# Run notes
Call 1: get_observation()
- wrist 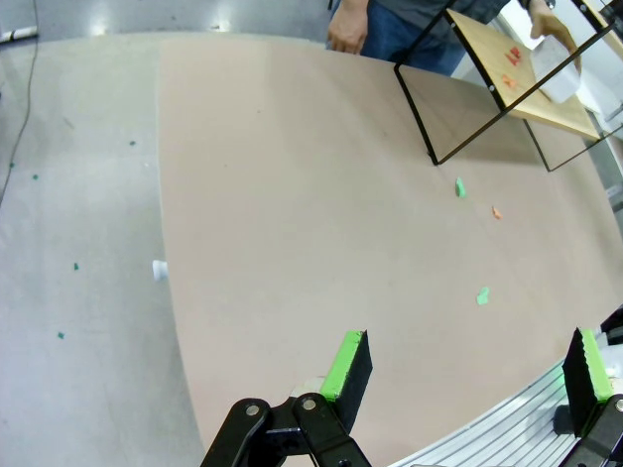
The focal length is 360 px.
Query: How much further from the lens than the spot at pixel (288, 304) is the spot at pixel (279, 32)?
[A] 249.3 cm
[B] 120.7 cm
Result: [B]
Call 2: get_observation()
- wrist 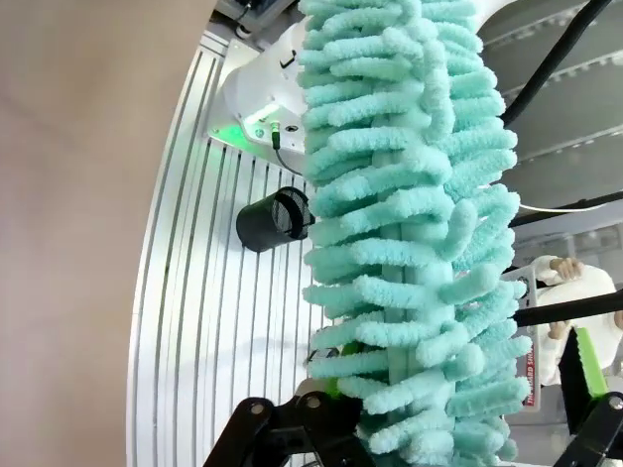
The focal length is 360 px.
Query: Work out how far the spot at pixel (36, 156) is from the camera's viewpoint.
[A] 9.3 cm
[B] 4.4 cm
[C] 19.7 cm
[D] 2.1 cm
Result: [C]
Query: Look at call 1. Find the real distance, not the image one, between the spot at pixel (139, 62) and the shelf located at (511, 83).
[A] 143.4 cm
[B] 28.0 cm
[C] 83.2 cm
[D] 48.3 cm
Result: [A]
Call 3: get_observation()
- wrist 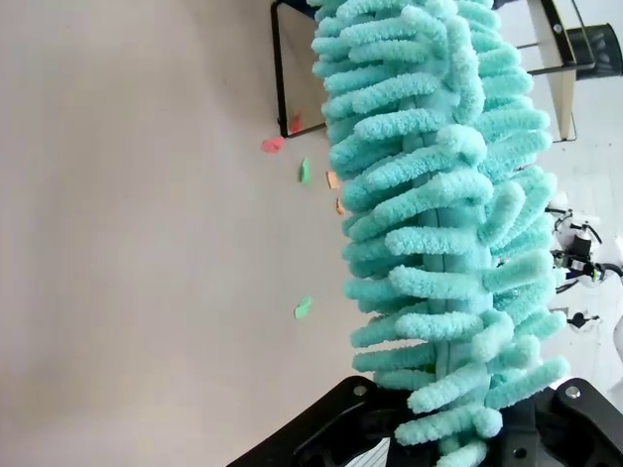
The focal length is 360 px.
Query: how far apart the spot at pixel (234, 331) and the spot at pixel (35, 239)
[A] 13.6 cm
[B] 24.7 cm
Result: [B]
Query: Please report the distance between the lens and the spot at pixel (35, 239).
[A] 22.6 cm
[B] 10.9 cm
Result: [A]
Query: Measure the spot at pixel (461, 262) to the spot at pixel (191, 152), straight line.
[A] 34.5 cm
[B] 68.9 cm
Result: [A]
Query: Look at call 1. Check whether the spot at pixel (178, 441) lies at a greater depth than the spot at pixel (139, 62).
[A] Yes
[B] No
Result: [B]
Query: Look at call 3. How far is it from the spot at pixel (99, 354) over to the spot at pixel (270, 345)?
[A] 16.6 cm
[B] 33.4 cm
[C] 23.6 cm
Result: [C]
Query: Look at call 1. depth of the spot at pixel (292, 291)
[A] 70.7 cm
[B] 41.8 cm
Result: [B]
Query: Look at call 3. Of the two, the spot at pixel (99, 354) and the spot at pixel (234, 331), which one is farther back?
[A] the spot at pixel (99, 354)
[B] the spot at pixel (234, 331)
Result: [B]
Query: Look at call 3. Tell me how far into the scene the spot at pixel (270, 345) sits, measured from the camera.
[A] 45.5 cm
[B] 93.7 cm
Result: [A]
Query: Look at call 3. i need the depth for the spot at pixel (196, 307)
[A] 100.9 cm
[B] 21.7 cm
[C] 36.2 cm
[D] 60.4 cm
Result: [C]
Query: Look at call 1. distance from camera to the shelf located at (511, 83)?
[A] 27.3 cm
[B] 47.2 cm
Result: [B]
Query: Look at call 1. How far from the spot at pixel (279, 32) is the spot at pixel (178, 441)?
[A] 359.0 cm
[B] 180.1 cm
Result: [B]
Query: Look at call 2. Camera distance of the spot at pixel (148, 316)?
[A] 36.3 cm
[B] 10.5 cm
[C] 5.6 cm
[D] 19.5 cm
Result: [A]
